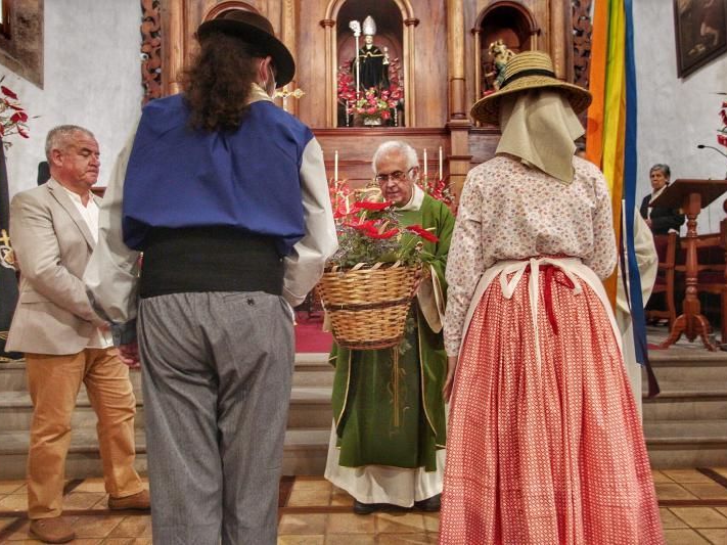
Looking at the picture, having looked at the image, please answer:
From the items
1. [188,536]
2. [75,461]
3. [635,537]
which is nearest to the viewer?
[188,536]

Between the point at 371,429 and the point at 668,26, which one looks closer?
the point at 371,429

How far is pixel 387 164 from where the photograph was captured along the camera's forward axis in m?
3.22

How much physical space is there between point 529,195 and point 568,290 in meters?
0.32

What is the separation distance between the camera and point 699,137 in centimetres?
748

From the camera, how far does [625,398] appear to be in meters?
2.03

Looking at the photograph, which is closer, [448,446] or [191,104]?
[191,104]

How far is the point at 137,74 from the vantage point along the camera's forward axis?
7647 mm

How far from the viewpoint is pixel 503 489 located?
6.58 ft

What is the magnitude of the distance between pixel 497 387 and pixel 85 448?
2.73 meters

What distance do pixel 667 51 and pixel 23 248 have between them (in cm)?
761

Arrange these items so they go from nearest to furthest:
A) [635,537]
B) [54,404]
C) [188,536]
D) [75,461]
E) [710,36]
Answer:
[188,536] < [635,537] < [54,404] < [75,461] < [710,36]

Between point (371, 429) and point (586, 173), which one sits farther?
point (371, 429)

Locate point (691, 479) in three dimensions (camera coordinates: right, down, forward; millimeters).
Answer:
(1818, 1144, 3612)

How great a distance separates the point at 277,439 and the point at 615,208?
164 centimetres

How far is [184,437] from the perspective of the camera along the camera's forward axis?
63.0 inches

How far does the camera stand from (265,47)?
1754 millimetres

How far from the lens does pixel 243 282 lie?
5.30 ft

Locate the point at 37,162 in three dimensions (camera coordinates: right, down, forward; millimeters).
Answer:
(-3262, -1105, 6704)

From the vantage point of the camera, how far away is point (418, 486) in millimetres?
3156

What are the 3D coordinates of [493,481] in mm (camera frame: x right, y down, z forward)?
(395, 634, 2000)

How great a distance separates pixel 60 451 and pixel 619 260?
2.52 metres

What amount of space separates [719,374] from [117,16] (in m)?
7.09
